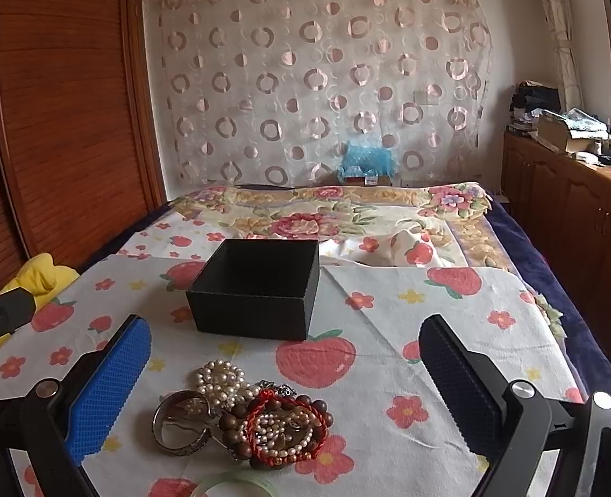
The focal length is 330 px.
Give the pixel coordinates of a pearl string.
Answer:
[221,378]

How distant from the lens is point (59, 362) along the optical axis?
297 mm

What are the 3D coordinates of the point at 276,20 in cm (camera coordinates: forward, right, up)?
(176.1, -16.9, 145.7)

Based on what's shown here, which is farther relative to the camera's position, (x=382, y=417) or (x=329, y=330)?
(x=329, y=330)

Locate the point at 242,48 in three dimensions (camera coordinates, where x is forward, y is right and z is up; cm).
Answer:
(187.0, -40.3, 131.5)

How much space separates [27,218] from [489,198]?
1722mm

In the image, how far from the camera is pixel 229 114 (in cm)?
209.7

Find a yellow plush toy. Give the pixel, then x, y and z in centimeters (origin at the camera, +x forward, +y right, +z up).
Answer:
[37,273], at (54.9, -58.2, -6.7)

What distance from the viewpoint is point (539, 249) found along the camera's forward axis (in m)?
1.529

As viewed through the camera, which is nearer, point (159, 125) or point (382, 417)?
point (382, 417)

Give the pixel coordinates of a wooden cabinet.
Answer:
[610, 230]

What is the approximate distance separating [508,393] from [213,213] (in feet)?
4.518

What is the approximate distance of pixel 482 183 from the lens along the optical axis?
2.055m

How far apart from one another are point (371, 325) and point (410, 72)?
1.977 m

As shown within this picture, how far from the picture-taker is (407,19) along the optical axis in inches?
64.86

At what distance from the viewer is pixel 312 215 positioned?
135.6 cm

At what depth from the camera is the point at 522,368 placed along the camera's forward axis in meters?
0.266

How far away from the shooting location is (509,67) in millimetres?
1665

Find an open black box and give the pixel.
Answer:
[257,289]

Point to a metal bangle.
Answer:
(182, 424)

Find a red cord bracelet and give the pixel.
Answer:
(287,424)

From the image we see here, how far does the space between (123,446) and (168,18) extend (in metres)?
2.517

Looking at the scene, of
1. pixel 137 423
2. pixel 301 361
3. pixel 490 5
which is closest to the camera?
pixel 137 423
